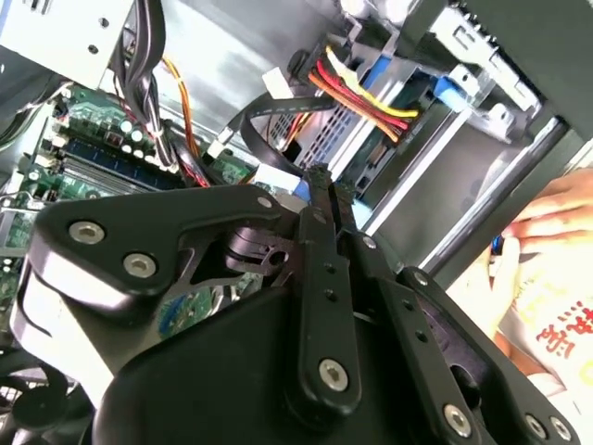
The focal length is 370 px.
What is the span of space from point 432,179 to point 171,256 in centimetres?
23.4

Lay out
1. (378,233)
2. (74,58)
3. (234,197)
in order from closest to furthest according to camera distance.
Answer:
(234,197) < (74,58) < (378,233)

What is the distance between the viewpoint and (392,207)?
0.690 feet

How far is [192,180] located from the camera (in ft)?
0.870

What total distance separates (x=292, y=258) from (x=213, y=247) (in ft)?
0.078

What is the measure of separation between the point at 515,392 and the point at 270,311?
0.194 feet

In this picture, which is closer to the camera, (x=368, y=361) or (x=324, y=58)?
(x=368, y=361)

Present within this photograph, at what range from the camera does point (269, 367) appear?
0.222ft

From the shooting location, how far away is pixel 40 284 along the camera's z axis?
68 millimetres

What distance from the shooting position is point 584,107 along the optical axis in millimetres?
183

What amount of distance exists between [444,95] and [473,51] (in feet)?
0.073

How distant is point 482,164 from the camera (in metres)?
0.236

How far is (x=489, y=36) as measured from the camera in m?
0.154

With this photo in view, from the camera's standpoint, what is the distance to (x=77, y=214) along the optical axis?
0.240ft

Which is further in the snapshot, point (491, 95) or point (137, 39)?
point (491, 95)

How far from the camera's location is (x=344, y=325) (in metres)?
0.075

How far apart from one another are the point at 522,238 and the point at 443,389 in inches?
16.28

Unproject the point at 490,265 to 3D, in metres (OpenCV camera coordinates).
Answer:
(0.236, 0.054, 0.441)

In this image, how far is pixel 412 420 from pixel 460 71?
16.0 centimetres

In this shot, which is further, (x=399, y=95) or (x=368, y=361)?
(x=399, y=95)

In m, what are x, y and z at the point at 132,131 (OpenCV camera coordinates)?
(-0.124, -0.068, 0.279)

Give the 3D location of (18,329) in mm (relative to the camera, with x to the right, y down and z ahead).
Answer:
(-57, 23, 76)

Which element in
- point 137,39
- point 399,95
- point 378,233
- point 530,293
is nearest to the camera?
point 137,39
